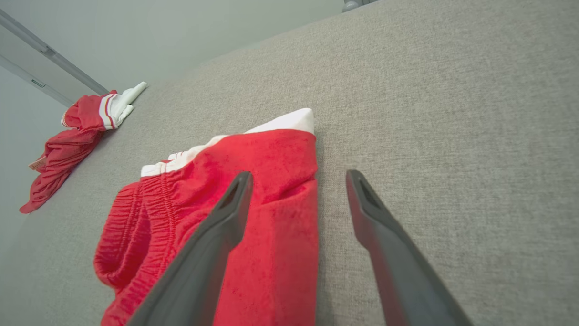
Checking: how far is the surface at (x=451, y=256) from my camera right now? Roughly 0.111 m from the viewpoint.
Could you figure out which of the surface at (x=427, y=63) and the surface at (x=232, y=226) is farther away? The surface at (x=427, y=63), I'd say.
Is the surface at (x=238, y=160) set back farther from the camera than the surface at (x=59, y=220)? Yes or no? No.
What's the camera's distance to the surface at (x=532, y=85)? Approximately 0.131 m.
